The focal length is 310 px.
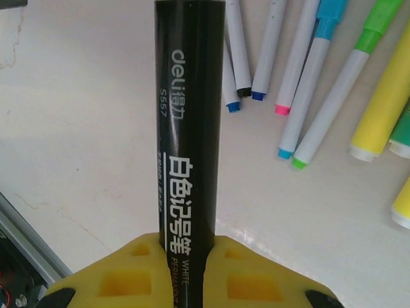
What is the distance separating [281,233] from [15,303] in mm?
334

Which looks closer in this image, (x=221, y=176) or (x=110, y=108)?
(x=221, y=176)

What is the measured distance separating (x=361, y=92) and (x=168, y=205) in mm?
146

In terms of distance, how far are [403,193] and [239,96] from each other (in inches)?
4.14

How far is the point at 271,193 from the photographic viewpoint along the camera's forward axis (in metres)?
0.205

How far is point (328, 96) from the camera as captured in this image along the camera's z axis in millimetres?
178

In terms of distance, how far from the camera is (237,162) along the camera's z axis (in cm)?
21.5

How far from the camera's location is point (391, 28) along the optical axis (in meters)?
0.166

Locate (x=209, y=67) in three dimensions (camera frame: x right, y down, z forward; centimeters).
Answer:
(0.1, -1.8, 6.3)

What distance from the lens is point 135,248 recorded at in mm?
82

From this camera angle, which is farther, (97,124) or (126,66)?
(97,124)

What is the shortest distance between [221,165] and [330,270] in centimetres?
9.3

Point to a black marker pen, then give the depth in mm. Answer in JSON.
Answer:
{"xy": [186, 110], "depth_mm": 65}

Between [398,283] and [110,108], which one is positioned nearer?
[398,283]

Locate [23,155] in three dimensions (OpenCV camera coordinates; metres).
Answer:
(-0.206, 0.002, 0.340)

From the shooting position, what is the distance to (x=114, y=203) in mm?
275

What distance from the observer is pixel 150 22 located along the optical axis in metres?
0.240

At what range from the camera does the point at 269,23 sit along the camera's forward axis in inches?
7.42
